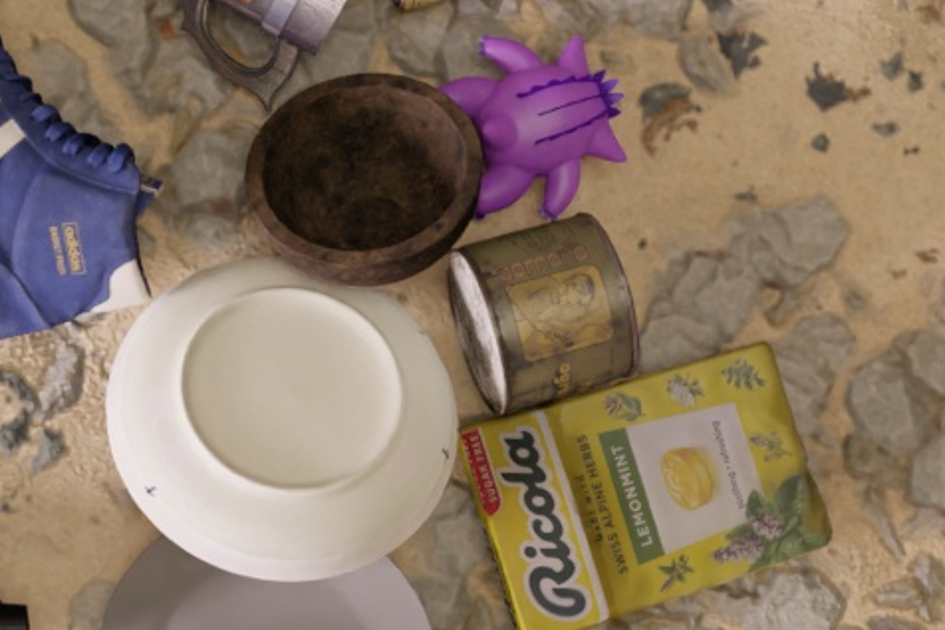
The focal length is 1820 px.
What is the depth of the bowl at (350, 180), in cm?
94.7
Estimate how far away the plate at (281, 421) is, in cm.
92.4
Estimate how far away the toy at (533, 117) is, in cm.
96.4
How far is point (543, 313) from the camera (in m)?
0.905
